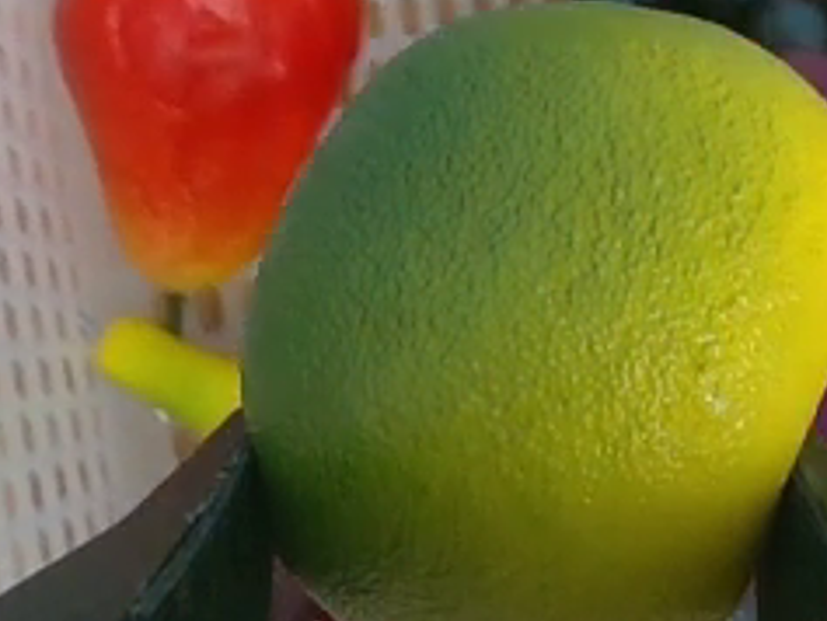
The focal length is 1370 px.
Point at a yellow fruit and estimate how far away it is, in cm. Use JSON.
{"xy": [560, 280], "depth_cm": 11.3}
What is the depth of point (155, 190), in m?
0.27
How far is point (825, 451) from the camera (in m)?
0.13
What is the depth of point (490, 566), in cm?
11.6
